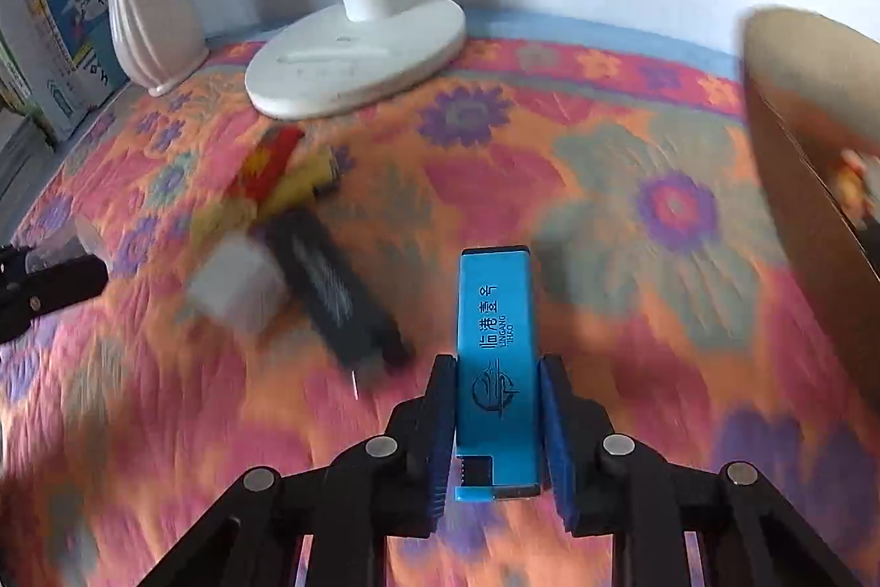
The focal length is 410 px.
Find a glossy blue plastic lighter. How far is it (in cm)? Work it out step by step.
Pixel: (496, 409)
Opposite edges: (457, 373), (536, 374)
Apparent size = √((536 - 457)² + (374 - 373)²) = 79 px
Physical size ≈ 2.2 cm
Distance = focal length · physical size / apparent size = 410 · 2.2 / 79 = 11.4 cm
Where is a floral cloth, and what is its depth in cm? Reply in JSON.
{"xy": [761, 394], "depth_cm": 11.3}
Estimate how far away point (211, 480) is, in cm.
10.3
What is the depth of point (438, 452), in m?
0.08
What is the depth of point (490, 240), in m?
0.15
